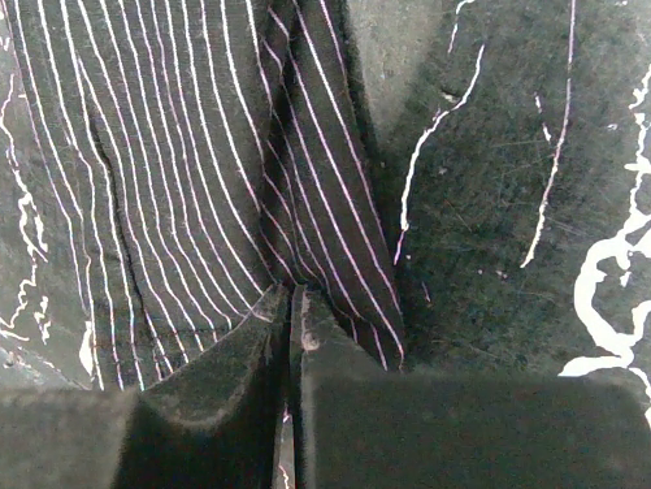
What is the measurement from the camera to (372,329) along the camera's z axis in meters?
0.150

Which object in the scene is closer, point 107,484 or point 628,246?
point 107,484

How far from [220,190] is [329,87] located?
0.150ft

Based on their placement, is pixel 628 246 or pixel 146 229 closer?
pixel 628 246

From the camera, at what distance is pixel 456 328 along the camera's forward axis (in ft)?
0.458

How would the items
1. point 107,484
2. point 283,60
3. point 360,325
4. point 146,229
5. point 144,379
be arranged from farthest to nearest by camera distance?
point 144,379
point 146,229
point 360,325
point 283,60
point 107,484

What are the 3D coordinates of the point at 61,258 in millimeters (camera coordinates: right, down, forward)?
(-92, 5, 196)

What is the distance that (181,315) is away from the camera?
7.35 inches

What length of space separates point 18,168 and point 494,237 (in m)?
0.151

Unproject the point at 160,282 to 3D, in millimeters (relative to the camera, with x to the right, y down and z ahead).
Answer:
(-53, 12, 182)

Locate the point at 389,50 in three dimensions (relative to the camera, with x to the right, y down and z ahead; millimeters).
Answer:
(13, -39, 113)

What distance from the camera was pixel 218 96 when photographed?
136 mm

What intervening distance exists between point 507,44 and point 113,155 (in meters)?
0.112

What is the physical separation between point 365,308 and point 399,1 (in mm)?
75

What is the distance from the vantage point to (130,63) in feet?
0.467

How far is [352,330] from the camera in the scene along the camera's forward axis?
15.3cm

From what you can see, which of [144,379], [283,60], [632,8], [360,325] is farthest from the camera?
[144,379]

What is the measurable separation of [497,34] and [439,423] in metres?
0.089

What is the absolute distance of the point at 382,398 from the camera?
0.034 metres

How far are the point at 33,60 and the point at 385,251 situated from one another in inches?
4.41

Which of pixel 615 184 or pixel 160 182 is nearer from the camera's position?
pixel 615 184

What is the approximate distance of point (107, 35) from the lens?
14.1cm

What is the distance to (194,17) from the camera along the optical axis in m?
0.128
